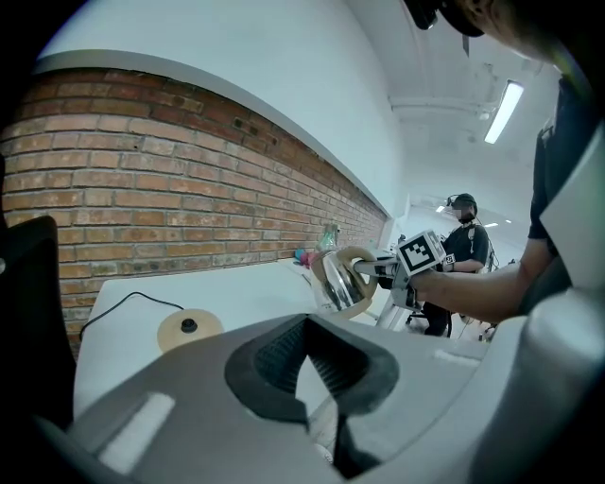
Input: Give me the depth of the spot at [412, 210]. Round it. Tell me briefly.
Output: The spot at [412, 210] has a depth from the camera of 5.28 metres.
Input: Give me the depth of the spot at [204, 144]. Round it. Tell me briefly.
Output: The spot at [204, 144] has a depth from the camera of 0.40 metres.
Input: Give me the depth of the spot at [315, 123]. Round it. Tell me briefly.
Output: The spot at [315, 123] has a depth from the camera of 0.58 metres.
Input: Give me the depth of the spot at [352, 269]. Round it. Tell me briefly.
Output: The spot at [352, 269] has a depth from the camera of 0.36 metres.
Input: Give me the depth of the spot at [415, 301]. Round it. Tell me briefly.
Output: The spot at [415, 301] has a depth from the camera of 0.25 metres.
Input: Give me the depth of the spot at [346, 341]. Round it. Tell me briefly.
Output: The spot at [346, 341] has a depth from the camera of 0.06 metres.
